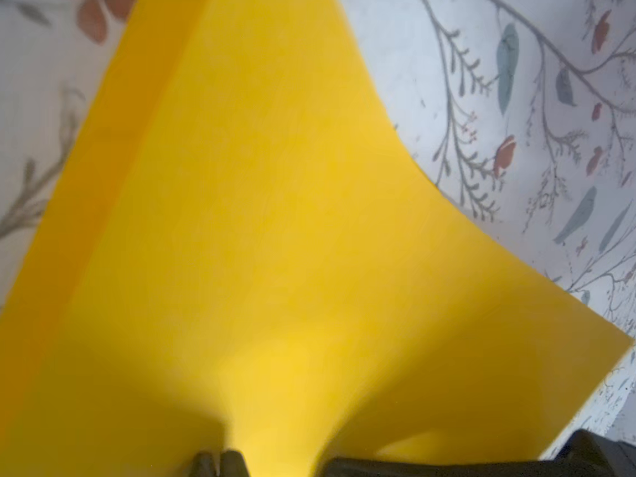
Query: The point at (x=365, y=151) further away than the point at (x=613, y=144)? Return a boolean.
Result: False
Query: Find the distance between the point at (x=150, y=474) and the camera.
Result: ~7.7 cm
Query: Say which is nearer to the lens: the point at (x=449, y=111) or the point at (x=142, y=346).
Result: The point at (x=142, y=346)
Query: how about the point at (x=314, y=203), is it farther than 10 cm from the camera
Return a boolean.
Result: False
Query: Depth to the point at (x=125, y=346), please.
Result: ~6.3 cm
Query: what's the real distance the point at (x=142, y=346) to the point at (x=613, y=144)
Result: ~21.6 cm
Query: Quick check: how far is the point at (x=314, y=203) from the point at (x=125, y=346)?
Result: ~4.8 cm
